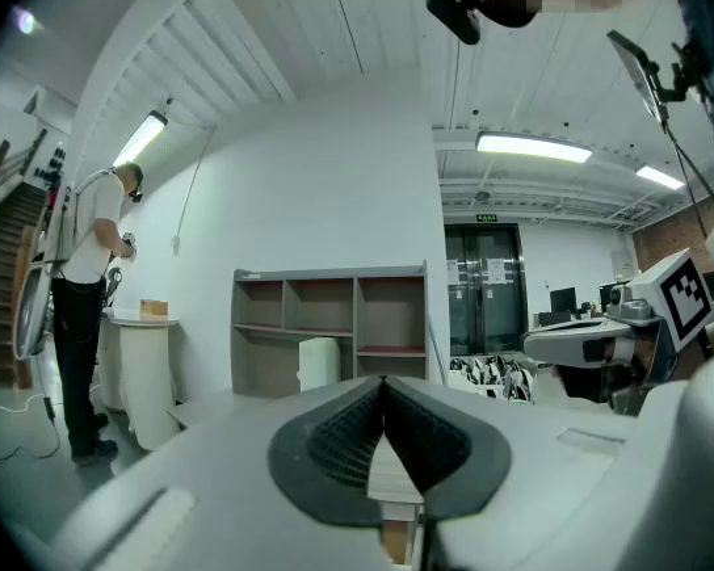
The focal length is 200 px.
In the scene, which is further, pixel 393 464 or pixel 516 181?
pixel 516 181

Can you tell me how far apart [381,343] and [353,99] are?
1.48m

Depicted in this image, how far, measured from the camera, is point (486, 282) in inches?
112.46

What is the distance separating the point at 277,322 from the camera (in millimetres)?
901

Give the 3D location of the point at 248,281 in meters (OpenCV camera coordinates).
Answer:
(-0.491, -0.016, 0.856)

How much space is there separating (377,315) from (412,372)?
0.27m

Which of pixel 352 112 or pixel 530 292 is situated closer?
pixel 352 112

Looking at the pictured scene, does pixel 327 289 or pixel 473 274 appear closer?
pixel 327 289

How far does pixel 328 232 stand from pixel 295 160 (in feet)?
1.83

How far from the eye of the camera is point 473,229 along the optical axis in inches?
119.22

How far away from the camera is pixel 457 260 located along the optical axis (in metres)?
3.05

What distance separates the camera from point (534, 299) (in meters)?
2.49

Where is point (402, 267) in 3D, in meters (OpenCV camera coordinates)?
(0.168, -0.069, 0.720)

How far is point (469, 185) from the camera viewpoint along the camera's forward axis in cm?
225.5

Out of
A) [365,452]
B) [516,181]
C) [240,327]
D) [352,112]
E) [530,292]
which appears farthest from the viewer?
[530,292]

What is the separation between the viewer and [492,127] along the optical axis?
1.39 metres

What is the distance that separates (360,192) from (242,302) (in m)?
0.77

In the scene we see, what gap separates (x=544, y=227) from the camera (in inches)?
100.00

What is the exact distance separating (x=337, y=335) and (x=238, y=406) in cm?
53.4

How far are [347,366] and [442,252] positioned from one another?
0.60 meters

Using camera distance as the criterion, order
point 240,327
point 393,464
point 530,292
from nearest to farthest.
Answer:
1. point 393,464
2. point 240,327
3. point 530,292

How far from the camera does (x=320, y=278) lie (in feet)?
2.47

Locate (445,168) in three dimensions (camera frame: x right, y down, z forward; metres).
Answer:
(1.082, -1.474, 2.103)
